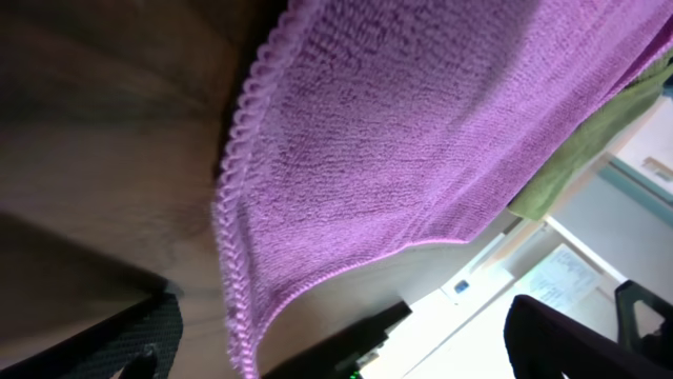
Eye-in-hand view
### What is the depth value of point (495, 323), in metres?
3.240

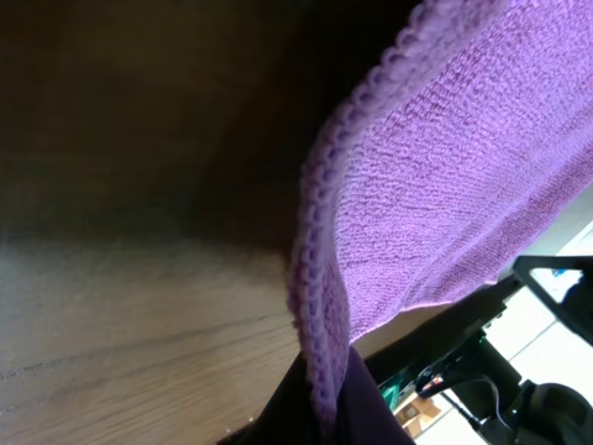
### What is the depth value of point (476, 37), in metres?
0.084

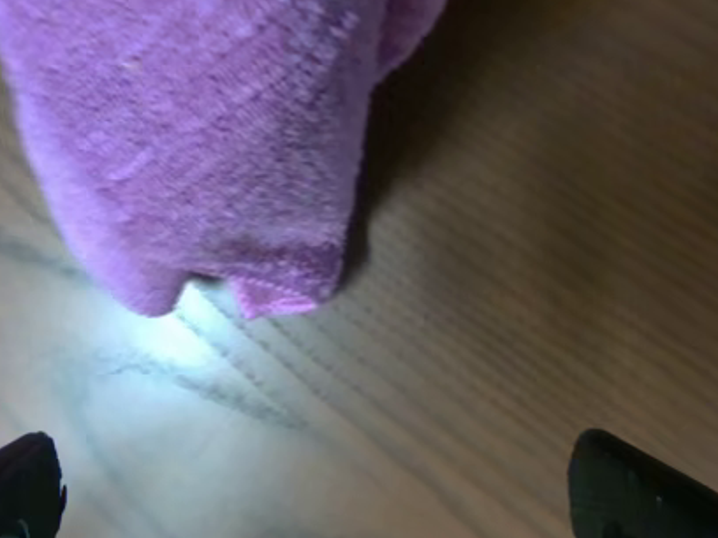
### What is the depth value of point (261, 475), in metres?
0.196

